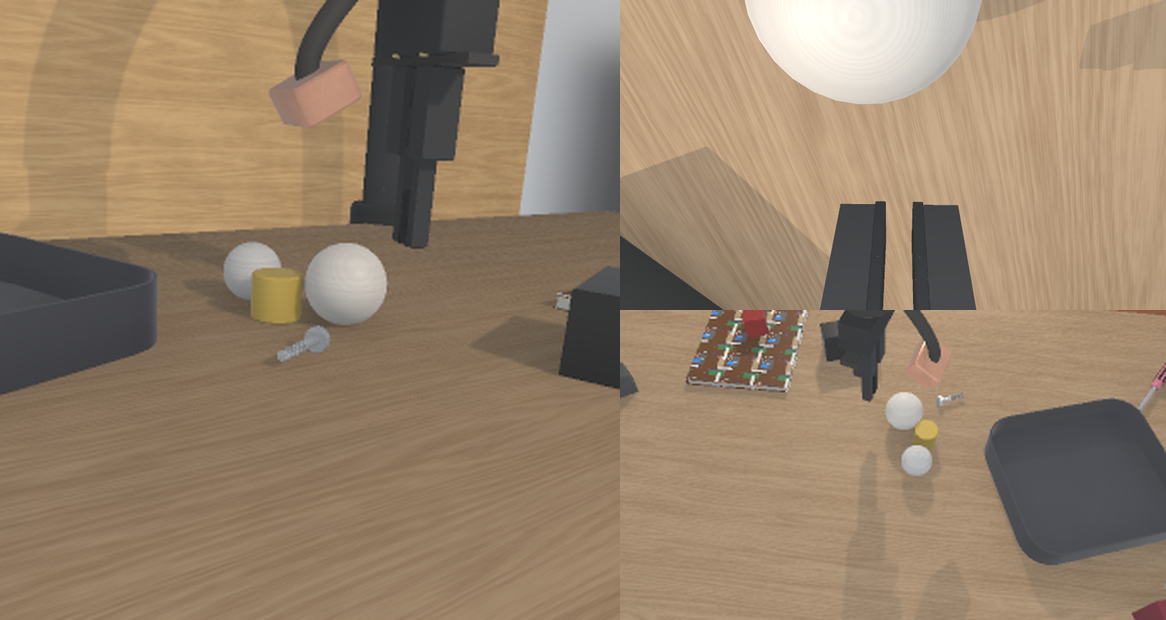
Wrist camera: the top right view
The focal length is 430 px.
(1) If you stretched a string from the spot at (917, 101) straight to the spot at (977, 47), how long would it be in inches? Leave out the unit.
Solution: 1.0
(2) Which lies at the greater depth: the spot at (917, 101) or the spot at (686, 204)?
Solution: spot at (686, 204)
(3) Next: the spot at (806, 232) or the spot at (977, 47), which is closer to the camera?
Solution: spot at (977, 47)
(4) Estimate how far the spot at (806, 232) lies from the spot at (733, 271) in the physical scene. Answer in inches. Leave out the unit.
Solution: 1.5
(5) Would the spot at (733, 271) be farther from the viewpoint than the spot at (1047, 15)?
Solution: yes
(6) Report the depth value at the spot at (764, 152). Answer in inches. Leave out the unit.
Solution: 5.8
